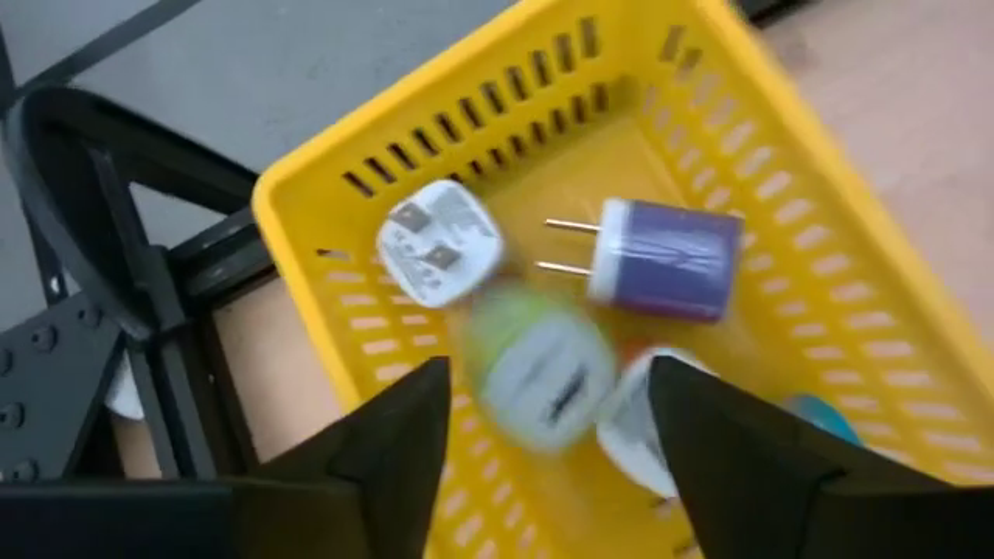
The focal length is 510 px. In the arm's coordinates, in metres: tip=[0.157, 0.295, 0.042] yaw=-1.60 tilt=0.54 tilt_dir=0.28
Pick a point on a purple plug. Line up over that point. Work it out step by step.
Purple plug: at (668, 258)
Where the gripper would land: (548, 372)
Offset right in the image: about 0.028 m
Offset up in the image: about 0.026 m
Image right, in the arm's axes = (cos(yaw), sin(yaw)) = (cos(-1.60), sin(-1.60)) = (-0.029, -1.000)
Image up, in the arm's axes = (-sin(yaw), cos(yaw)) = (1.000, -0.029)
Move = offset right * image right + offset up * image up = 0.028 * (-0.029, -1.000) + 0.026 * (1.000, -0.029) = (0.025, -0.029) m
Goal = tip + move = (0.157, 0.295) + (0.025, -0.029) = (0.182, 0.266) m
Length of the move = sqrt(0.025^2 + (-0.029)^2) = 0.038 m
Lined up before moving (within 0.02 m)? 0.038 >= 0.02, so no
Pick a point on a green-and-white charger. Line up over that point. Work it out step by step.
Green-and-white charger: at (541, 373)
Where the gripper would land: (548, 372)
Offset right in the image: about -0.002 m
Offset up in the image: about 0.000 m
Image right, in the arm's axes = (cos(yaw), sin(yaw)) = (cos(-1.60), sin(-1.60)) = (-0.029, -1.000)
Image up, in the arm's axes = (-sin(yaw), cos(yaw)) = (1.000, -0.029)
Move = offset right * image right + offset up * image up = -0.002 * (-0.029, -1.000) + 0.000 * (1.000, -0.029) = (0.000, 0.002) m
Goal = tip + move = (0.157, 0.295) + (0.000, 0.002) = (0.157, 0.297) m
Length of the move = sqrt(0.000^2 + 0.002^2) = 0.002 m
Lined up before moving (within 0.02 m)? 0.002 < 0.02, so yes
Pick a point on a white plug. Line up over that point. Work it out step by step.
White plug: at (440, 246)
Where the gripper would land: (548, 372)
Offset right in the image: about -0.025 m
Offset up in the image: about 0.029 m
Image right, in the arm's axes = (cos(yaw), sin(yaw)) = (cos(-1.60), sin(-1.60)) = (-0.029, -1.000)
Image up, in the arm's axes = (-sin(yaw), cos(yaw)) = (1.000, -0.029)
Move = offset right * image right + offset up * image up = -0.025 * (-0.029, -1.000) + 0.029 * (1.000, -0.029) = (0.030, 0.024) m
Goal = tip + move = (0.157, 0.295) + (0.030, 0.024) = (0.187, 0.319) m
Length of the move = sqrt(0.030^2 + 0.024^2) = 0.038 m
Lined up before moving (within 0.02 m)? 0.038 >= 0.02, so no
